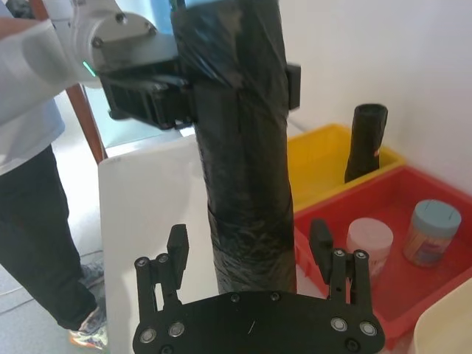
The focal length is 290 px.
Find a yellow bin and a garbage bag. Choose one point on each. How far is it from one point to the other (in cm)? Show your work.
Yellow bin: at (318, 153), depth ≈ 59.2 cm
Garbage bag: at (230, 40), depth ≈ 10.7 cm
Offset in the image plane ≈ 16.9 cm
Depth offset = 59.2 − 10.7 = 48.5 cm
Straight-line distance = √(offset in the image plane² + depth offset²) = √(16.9² + 48.5²) = 51.4 cm
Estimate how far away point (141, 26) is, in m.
0.220
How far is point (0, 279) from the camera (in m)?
1.339
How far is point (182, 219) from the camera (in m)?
0.513
